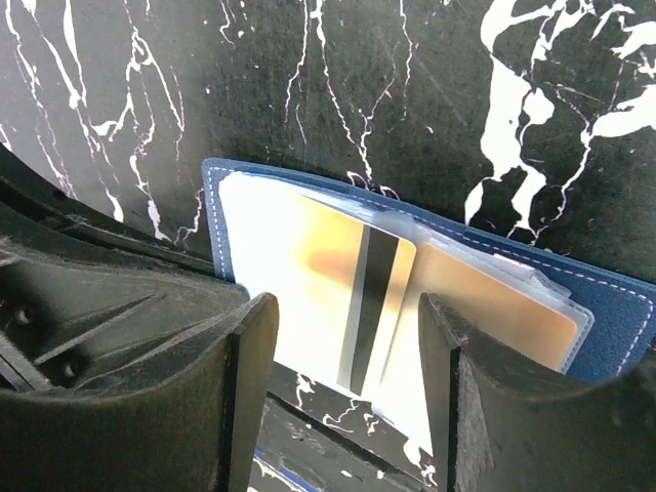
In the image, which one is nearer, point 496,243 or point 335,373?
point 496,243

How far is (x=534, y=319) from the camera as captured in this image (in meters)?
0.128

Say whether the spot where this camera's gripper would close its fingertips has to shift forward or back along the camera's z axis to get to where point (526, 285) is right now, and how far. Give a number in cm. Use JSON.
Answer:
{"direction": "back", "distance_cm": 2.4}

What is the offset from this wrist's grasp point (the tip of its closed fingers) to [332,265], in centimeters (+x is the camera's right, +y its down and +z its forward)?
(-0.4, -1.2, 1.2)

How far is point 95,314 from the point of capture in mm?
178

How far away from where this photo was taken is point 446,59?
11.8cm

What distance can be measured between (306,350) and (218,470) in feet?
0.345

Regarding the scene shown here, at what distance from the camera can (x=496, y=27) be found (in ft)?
0.352

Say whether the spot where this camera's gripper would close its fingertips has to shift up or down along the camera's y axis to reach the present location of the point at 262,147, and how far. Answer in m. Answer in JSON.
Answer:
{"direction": "up", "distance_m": 0.057}

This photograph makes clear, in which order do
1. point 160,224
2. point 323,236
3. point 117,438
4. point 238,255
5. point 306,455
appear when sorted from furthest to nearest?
1. point 306,455
2. point 160,224
3. point 238,255
4. point 323,236
5. point 117,438

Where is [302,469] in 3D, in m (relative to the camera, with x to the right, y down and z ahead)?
(-0.016, 0.144, 0.285)

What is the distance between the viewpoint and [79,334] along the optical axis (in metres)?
0.174

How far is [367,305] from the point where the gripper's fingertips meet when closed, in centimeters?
1.7

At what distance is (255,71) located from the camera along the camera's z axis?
0.157 m

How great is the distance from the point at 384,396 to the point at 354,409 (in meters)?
0.041

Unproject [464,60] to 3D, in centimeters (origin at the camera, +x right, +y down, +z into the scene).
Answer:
(3.7, -4.9, 11.5)

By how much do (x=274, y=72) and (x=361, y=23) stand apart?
3.8 cm

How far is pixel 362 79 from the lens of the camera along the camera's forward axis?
13.5 centimetres

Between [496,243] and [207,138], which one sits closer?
[496,243]

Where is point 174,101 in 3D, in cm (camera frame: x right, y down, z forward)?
(-6.2, -5.9, 18.9)

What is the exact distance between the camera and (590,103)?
0.103 metres

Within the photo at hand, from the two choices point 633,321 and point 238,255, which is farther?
point 238,255

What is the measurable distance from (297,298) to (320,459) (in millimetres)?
139

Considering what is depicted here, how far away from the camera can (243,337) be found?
4.20 inches

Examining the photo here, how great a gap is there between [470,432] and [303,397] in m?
0.178

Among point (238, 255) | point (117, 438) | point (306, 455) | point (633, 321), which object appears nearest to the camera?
point (117, 438)

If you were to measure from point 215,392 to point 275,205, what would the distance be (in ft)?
0.278
